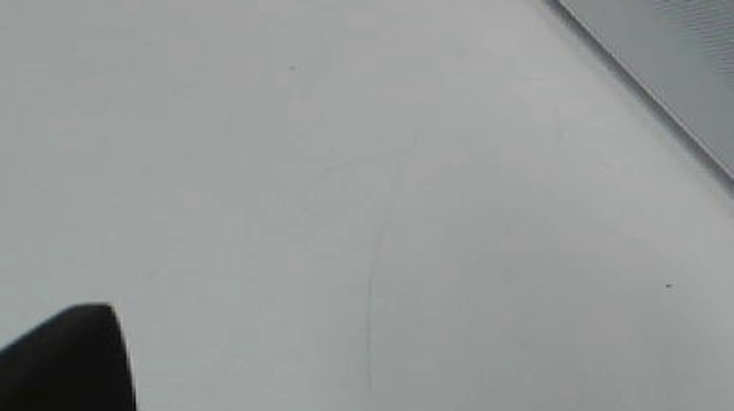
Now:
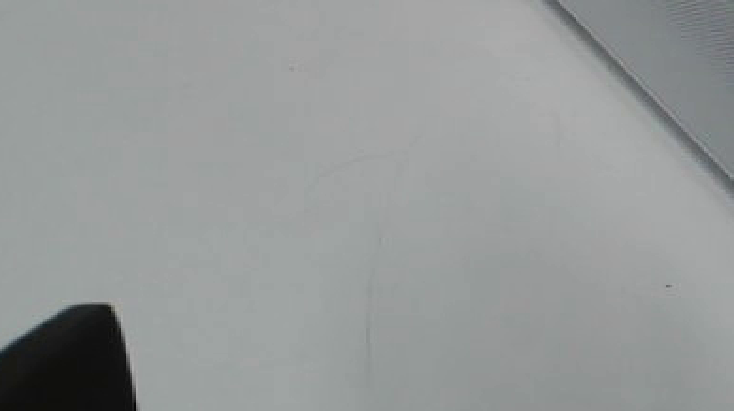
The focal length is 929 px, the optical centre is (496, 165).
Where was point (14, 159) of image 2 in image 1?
[13, 159]
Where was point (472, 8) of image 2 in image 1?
[472, 8]
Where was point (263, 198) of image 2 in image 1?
[263, 198]
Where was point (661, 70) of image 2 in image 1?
[661, 70]
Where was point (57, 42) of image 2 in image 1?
[57, 42]
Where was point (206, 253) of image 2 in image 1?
[206, 253]
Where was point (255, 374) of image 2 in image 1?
[255, 374]
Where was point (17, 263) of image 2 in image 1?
[17, 263]
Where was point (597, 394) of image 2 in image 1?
[597, 395]
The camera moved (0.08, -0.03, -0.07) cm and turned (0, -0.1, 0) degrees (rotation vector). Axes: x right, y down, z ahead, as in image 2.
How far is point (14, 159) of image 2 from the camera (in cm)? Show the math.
Match in image 1: (13, 159)
Lens distortion: small
With the camera's turn undone = (13, 159) rotated by (0, 0.1, 0) degrees = (15, 159)
Disparity in x = 15 - 14 = 1 px, too small to triangulate
Depth by eye ≈ 47.7 cm
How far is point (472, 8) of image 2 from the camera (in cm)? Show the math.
Match in image 1: (472, 8)
Lens distortion: small
With the camera's turn undone = (472, 8) rotated by (0, 0.1, 0) degrees = (474, 8)
Disparity in x = 474 - 472 = 2 px, too small to triangulate
Depth by eye ≈ 56.2 cm
